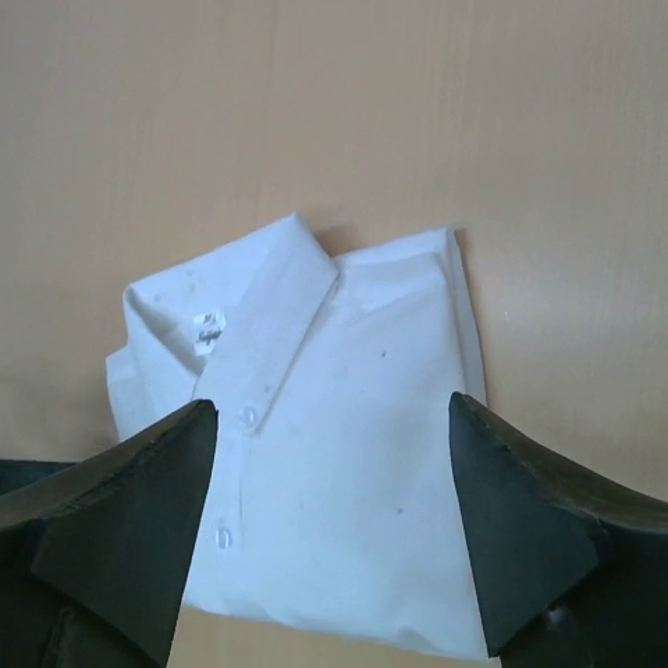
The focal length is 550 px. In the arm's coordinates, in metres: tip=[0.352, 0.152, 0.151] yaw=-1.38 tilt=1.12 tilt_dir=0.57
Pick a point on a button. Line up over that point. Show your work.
Button: at (223, 535)
Going straight down, the gripper lands at: (507, 403)
Error right in the image ≈ -0.154 m
Error up in the image ≈ -0.071 m
Image right, in the arm's axes = (cos(yaw), sin(yaw)) = (cos(-1.38), sin(-1.38)) = (0.190, -0.982)
Image up, in the arm's axes = (-sin(yaw), cos(yaw)) = (0.982, 0.190)
Move = error right · image right + error up · image up = -0.154 · (0.190, -0.982) + (-0.071) · (0.982, 0.190) = (-0.099, 0.138) m
Target = tip + move = (0.352, 0.152) + (-0.099, 0.138) = (0.253, 0.290) m
Length of the move = √((-0.099)² + 0.138²) = 0.170 m
Lined up before moving (within 0.02 m)? 0.170 ≥ 0.02, so no
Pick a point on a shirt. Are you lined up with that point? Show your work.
Shirt: at (330, 362)
Going straight down, the gripper lands at: (507, 403)
Error right in the image ≈ -0.074 m
Error up in the image ≈ 0.021 m
Image right, in the arm's axes = (cos(yaw), sin(yaw)) = (cos(-1.38), sin(-1.38)) = (0.190, -0.982)
Image up, in the arm's axes = (-sin(yaw), cos(yaw)) = (0.982, 0.190)
Move = error right · image right + error up · image up = -0.074 · (0.190, -0.982) + 0.021 · (0.982, 0.190) = (0.007, 0.077) m
Target = tip + move = (0.352, 0.152) + (0.007, 0.077) = (0.359, 0.229) m
Length of the move = √(0.007² + 0.077²) = 0.077 m
Lined up (within 0.02 m)? 0.077 ≥ 0.02, so no
